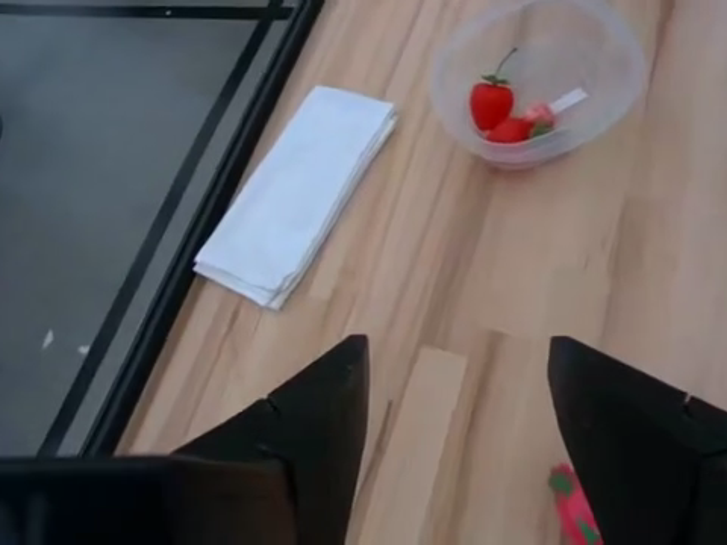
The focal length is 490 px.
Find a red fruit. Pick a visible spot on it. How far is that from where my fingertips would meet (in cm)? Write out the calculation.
Where the fingertips would meet: at (460, 362), depth ~ 11.0 cm
Red fruit: at (491, 97), depth ~ 43.5 cm
Ahead = object depth - fingertip depth = 43.5 - 11.0 = 32.5 cm
Right of the fingertips ~ 5.8 cm
Down from the fingertips ~ -17.9 cm
Straight-line distance = sqrt(ahead**2 + right**2 + down**2) = sqrt(32.5**2 + 5.8**2 + (-17.9)**2) = 37.6 cm
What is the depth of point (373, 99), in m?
0.519
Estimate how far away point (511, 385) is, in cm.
37.4
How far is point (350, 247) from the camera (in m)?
0.458
